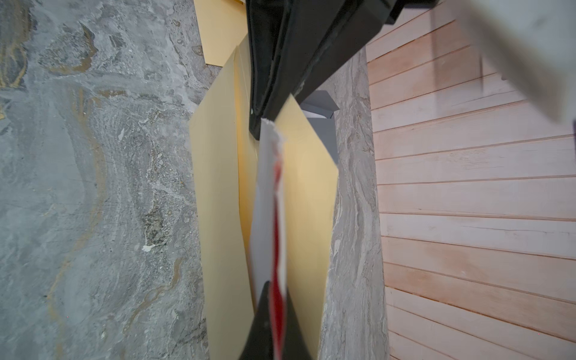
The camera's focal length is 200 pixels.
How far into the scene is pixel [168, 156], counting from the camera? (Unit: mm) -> 230 mm
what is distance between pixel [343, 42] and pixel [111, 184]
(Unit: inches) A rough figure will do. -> 9 in
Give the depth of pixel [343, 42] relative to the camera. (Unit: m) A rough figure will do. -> 0.09 m
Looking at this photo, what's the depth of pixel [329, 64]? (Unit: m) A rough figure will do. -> 0.09 m
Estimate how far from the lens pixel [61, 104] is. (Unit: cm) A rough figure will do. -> 18 cm
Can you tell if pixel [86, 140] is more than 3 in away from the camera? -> yes
